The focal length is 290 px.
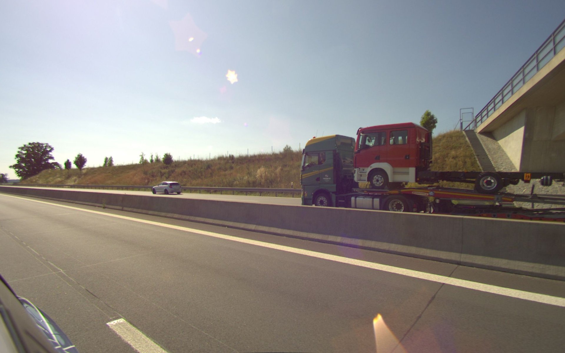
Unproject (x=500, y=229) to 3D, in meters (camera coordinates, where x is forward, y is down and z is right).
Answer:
(4.75, 0.85, 3.59)

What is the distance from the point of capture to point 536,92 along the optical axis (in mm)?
17189

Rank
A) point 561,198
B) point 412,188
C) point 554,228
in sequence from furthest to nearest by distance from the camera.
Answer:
point 412,188 > point 561,198 > point 554,228

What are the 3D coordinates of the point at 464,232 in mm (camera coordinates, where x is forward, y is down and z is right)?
(5046, 957, 3200)

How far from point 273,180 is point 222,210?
24387mm

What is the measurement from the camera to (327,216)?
6.88 meters

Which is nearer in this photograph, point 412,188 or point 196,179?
point 412,188

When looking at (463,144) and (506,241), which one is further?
(463,144)

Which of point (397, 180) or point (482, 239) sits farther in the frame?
point (397, 180)

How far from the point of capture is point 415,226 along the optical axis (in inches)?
221

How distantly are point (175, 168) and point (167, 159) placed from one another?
2.46m

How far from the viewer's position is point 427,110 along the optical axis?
3497cm

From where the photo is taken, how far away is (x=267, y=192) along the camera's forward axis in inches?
1289

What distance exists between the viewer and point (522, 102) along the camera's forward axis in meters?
18.9

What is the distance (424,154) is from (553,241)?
745 cm

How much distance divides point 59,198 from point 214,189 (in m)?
14.4

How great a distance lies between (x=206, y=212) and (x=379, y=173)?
778 centimetres

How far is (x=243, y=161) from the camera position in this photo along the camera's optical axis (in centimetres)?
4431

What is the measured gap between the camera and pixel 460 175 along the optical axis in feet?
35.5

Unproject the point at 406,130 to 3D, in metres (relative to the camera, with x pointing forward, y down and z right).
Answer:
(11.78, -1.74, 5.16)

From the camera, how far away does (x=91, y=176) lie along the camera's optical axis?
2889 inches

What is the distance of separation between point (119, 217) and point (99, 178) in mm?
67024

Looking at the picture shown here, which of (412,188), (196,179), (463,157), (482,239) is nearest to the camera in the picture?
(482,239)
